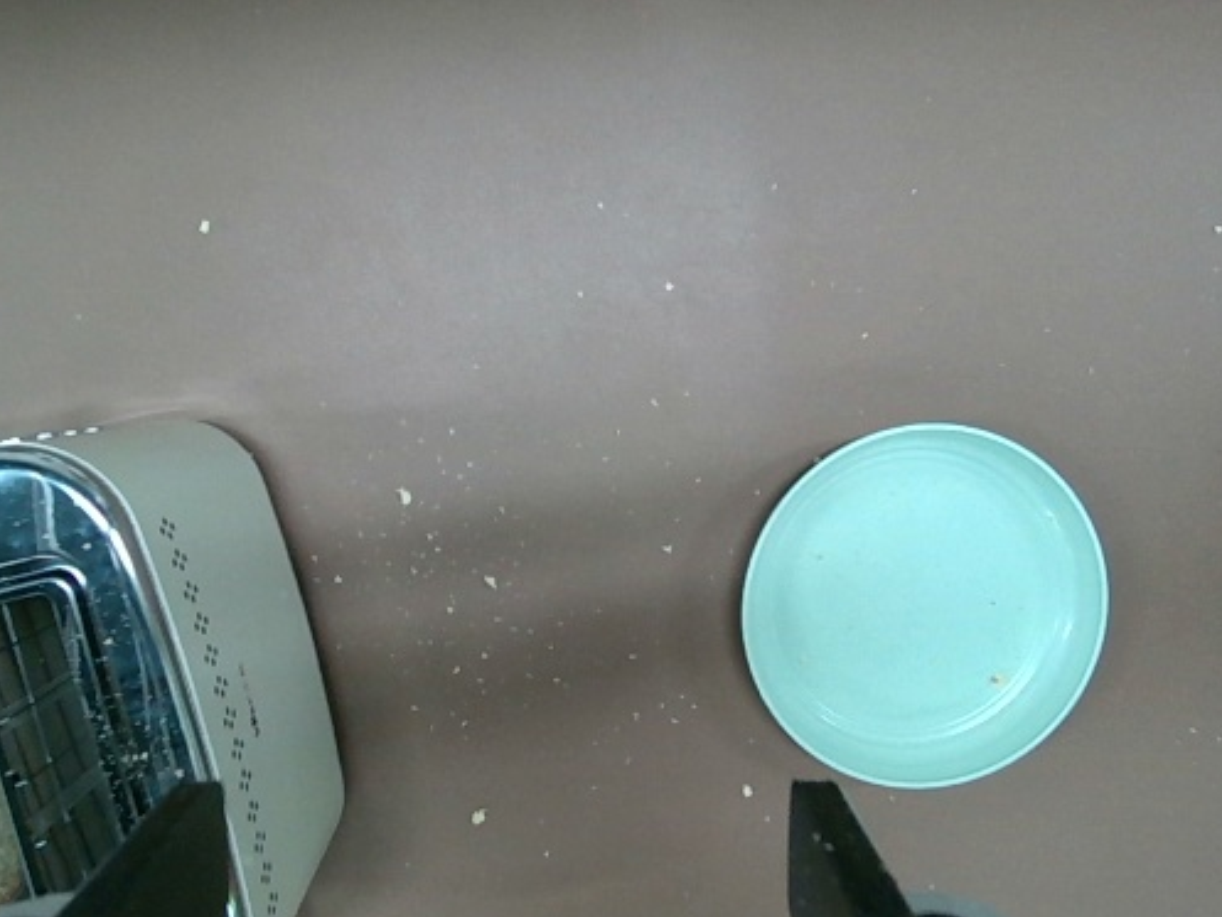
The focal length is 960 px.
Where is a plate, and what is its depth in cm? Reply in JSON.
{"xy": [925, 588], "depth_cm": 52.5}
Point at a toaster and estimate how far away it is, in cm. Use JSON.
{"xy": [102, 571], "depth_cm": 33.3}
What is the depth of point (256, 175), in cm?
50.2
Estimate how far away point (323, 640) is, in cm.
52.3
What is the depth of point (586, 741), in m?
0.532
